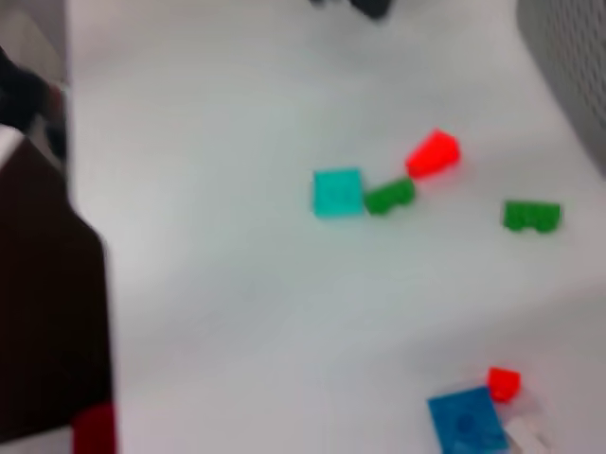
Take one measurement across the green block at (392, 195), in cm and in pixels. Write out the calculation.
True span ≈ 3.3 cm
Endpoints: (366, 208), (414, 186)
Span in the image = √((414 - 366)² + (208 - 186)²) = 53 px
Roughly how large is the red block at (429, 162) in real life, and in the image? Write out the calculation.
True span ≈ 3.5 cm
Endpoints: (415, 177), (454, 138)
Span in the image = √((454 - 415)² + (177 - 138)²) = 55 px
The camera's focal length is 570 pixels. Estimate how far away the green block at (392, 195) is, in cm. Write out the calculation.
Depth = focal length × true span / span in the image = 570 × 3.3 / 53 = 35.5 cm
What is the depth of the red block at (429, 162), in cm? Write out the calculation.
Depth = focal length × true span / span in the image = 570 × 3.5 / 55 = 36.3 cm
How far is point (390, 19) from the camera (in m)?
0.46
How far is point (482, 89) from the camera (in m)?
0.41
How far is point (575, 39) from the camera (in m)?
0.33
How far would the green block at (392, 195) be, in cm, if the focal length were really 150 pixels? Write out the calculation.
Depth = focal length × true span / span in the image = 150 × 3.3 / 53 = 9.3 cm
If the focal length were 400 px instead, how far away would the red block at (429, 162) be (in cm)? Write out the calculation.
Depth = focal length × true span / span in the image = 400 × 3.5 / 55 = 25.5 cm
